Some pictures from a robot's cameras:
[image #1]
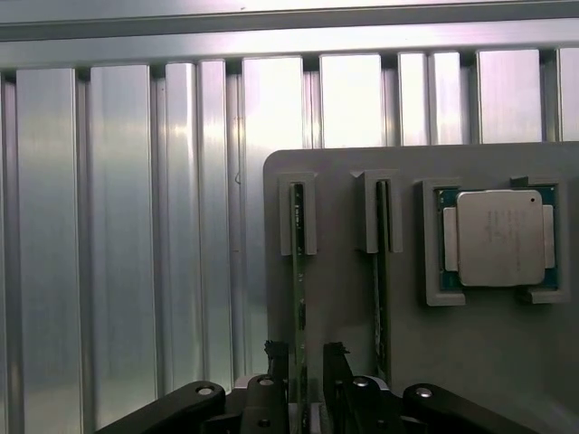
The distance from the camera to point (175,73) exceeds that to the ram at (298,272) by 3.0 centimeters.
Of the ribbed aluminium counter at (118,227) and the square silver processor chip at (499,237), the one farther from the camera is the ribbed aluminium counter.
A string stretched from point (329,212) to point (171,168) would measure 8.5 centimeters.
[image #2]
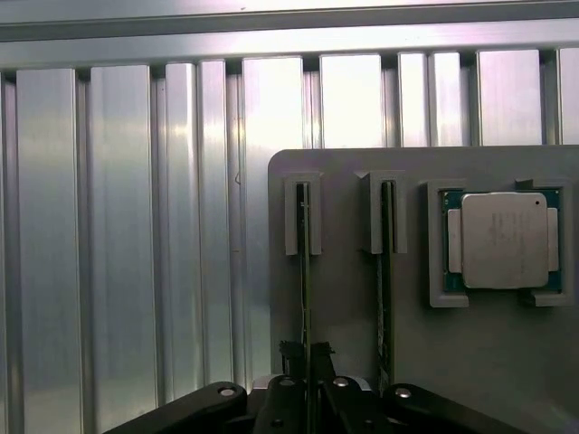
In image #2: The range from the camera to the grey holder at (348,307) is 16.9 centimeters.
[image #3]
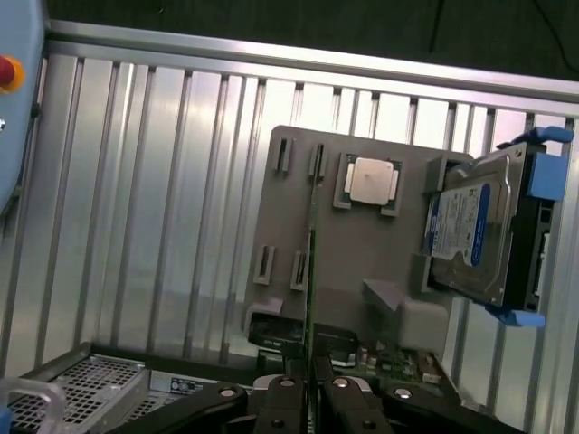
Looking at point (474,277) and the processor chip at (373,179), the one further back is the processor chip at (373,179).
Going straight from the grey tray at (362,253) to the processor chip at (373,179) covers 7.4 centimeters.
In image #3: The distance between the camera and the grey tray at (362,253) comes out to 35.7 centimeters.
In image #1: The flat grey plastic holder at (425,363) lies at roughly 17.0 centimeters from the camera.
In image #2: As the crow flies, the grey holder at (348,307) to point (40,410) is 16.7 centimeters.
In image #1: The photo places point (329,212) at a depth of 17.2 centimeters.
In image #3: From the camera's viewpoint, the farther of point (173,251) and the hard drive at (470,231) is point (173,251).
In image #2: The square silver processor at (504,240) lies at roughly 15.5 centimeters from the camera.
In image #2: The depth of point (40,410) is 18.2 centimeters.
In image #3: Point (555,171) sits 20.3 centimeters from the camera.
